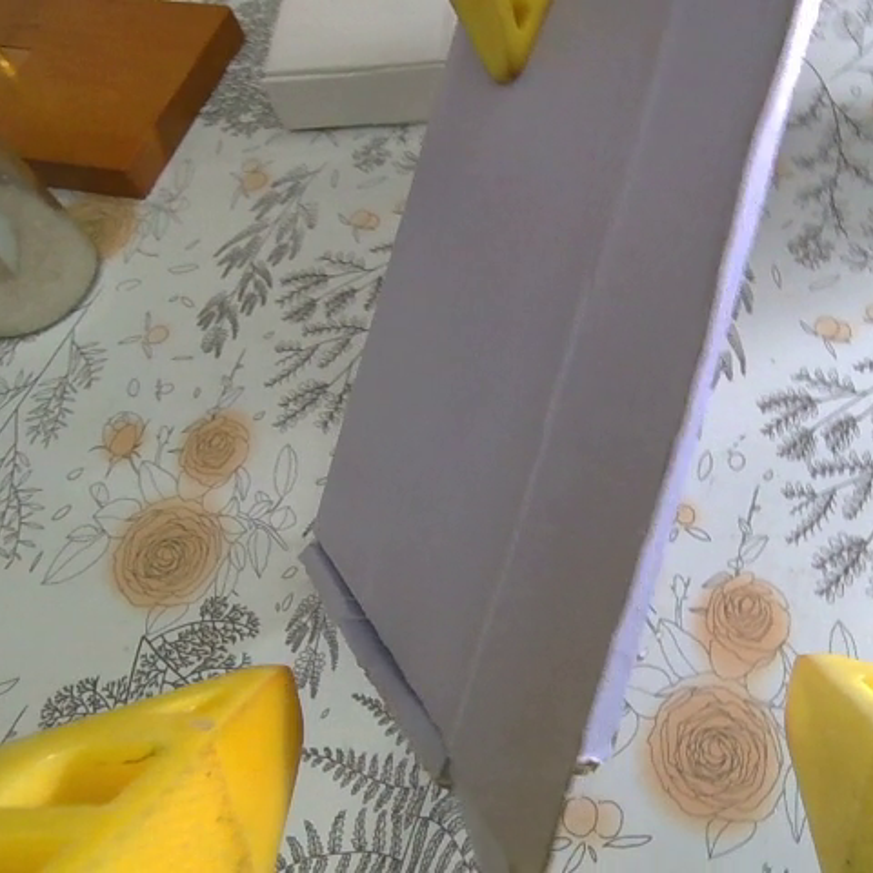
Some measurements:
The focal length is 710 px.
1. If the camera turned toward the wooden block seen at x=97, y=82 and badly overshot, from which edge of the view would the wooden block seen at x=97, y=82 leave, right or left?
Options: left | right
right
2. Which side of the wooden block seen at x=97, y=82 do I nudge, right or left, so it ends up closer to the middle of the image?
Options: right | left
left
